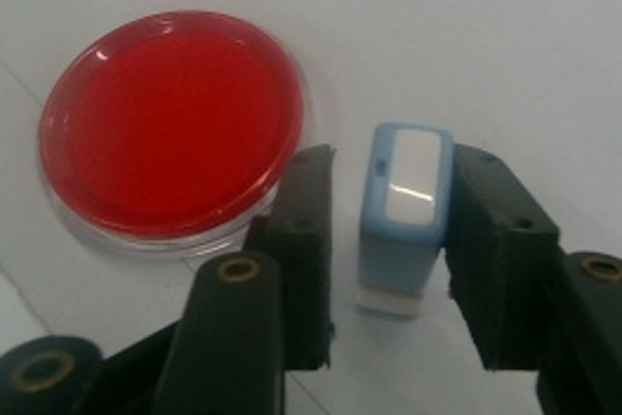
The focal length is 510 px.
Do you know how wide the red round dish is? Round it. About 8 centimetres.
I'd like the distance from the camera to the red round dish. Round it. About 15 centimetres.
